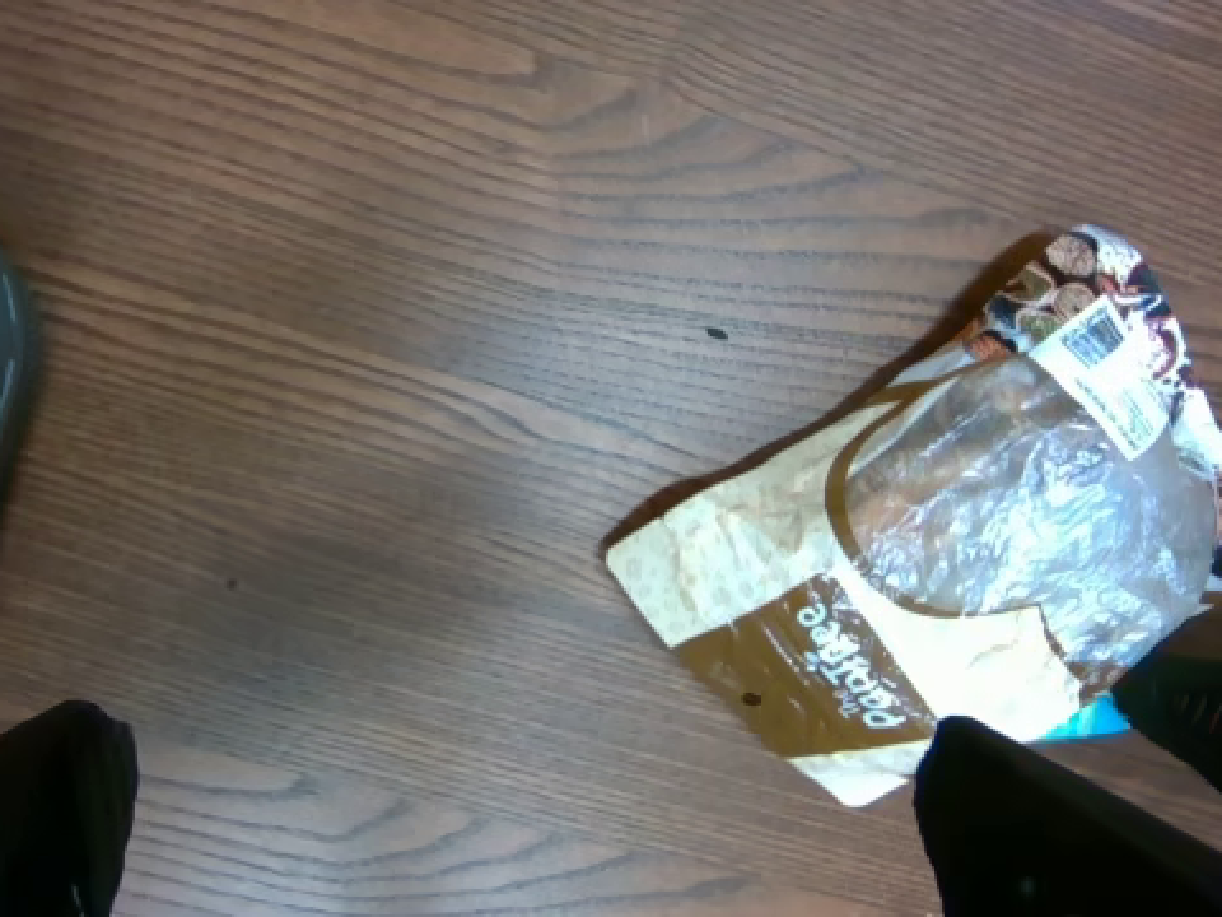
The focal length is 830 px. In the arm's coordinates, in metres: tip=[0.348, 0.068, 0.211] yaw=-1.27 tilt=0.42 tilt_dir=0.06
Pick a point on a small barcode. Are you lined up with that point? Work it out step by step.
Small barcode: at (1090, 340)
Spot straight below the gripper: (458, 519)
Error right in the picture ~ 0.220 m
Error up in the picture ~ 0.067 m
Picture right, in the arm's axes = (cos(yaw), sin(yaw)) = (cos(-1.27), sin(-1.27)) = (0.296, -0.955)
Picture up, in the arm's axes = (-sin(yaw), cos(yaw)) = (0.955, 0.296)
Move = error right * picture right + error up * picture up = 0.220 * (0.296, -0.955) + 0.067 * (0.955, 0.296) = (0.129, -0.190) m
Goal = tip + move = (0.348, 0.068) + (0.129, -0.190) = (0.477, -0.122) m
Length of the move = sqrt(0.129**2 + (-0.190)**2) = 0.230 m
Lined up (within 0.02 m)? 0.230 >= 0.02, so no
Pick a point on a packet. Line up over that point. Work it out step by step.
Packet: at (955, 559)
Spot straight below the gripper: (458, 519)
Error right in the picture ~ 0.168 m
Error up in the picture ~ -0.008 m
Picture right, in the arm's axes = (cos(yaw), sin(yaw)) = (cos(-1.27), sin(-1.27)) = (0.296, -0.955)
Picture up, in the arm's axes = (-sin(yaw), cos(yaw)) = (0.955, 0.296)
Move = error right * picture right + error up * picture up = 0.168 * (0.296, -0.955) + (-0.008) * (0.955, 0.296) = (0.042, -0.163) m
Goal = tip + move = (0.348, 0.068) + (0.042, -0.163) = (0.390, -0.095) m
Length of the move = sqrt(0.042**2 + (-0.163)**2) = 0.168 m
Lined up to begin with (within 0.02 m)? 0.168 >= 0.02, so no
